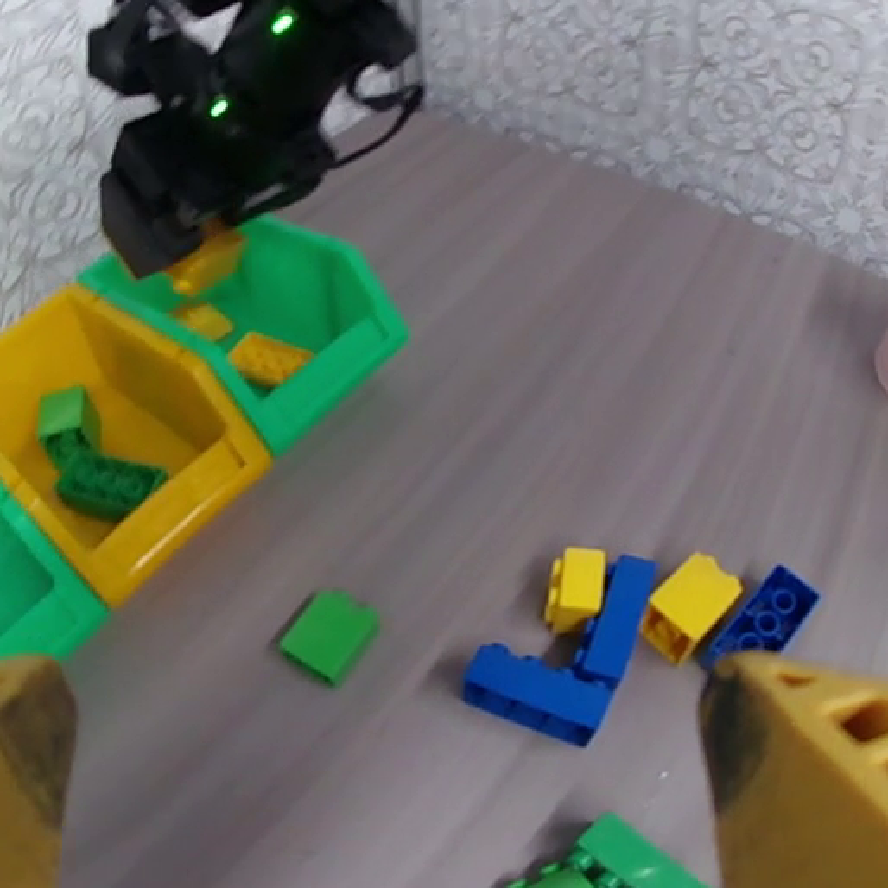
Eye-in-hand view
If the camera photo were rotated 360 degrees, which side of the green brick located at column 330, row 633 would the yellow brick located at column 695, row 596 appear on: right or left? right
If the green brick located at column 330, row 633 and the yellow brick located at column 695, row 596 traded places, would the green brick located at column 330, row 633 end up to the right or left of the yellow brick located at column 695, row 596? right
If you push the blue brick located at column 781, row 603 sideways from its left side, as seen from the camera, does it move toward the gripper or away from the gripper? away from the gripper
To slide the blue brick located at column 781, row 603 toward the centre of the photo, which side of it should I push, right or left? right
